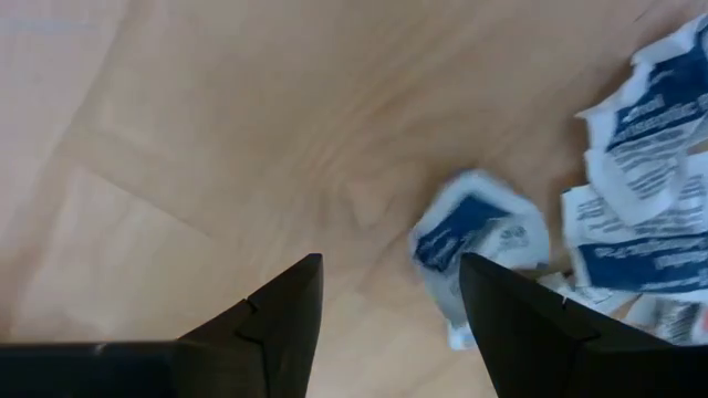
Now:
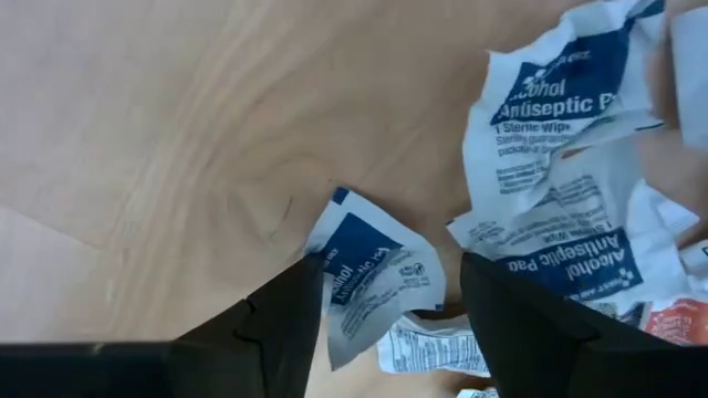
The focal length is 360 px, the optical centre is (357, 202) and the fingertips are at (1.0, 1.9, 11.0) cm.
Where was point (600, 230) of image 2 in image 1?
[689, 230]
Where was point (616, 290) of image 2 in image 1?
[694, 287]
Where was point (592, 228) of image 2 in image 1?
[685, 227]
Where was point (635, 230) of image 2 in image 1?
out of view
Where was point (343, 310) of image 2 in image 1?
[445, 275]
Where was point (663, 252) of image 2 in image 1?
out of view
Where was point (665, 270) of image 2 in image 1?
out of view
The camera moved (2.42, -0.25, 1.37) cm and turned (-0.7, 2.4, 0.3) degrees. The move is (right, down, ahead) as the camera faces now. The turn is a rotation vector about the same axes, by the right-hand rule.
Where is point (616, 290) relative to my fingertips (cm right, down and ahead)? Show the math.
Same point in image 1: (694, 287)
Lens distortion: small
With the camera's turn undone = (694, 287) rotated by (0.7, -2.4, -0.3) degrees = (666, 278)
Parallax in x = 666 - 616 = 50 px
Pixels from centre = 666 - 357 = 309 px
Depth = (focal length · move right - pixels from centre · move ahead) / parallax = (360 · 2.42 - 309 · 1.37) / 50 = (871.2 - 423.33) / 50 = 447.87 / 50 = 9.0 cm
Right of the camera ≈ 6.6 cm
Down from the camera ≈ 2.2 cm
Offset = (right, down, depth) - fingertips = (6.6, 2.2, 9.0) - (1.0, 1.9, 11.0) = (5.6, 0.3, -2.0) cm
Between the fingers? no
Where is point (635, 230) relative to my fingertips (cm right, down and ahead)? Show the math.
Same point in image 1: out of view, so can't triangulate
Estimated depth ≈ 9.1 cm
Right of the camera = (x - centre x) · depth / focal length = (635 - 357) · 9.1 / 360 = 7.0 cm
Down from the camera = (y - centre y) · depth / focal length = (230 - 202) · 9.1 / 360 = 0.7 cm
Offset = (right, down, depth) - fingertips = (7.0, 0.7, 9.1) - (1.0, 1.9, 11.0) = (6.0, -1.2, -1.9) cm
Between the fingers? no
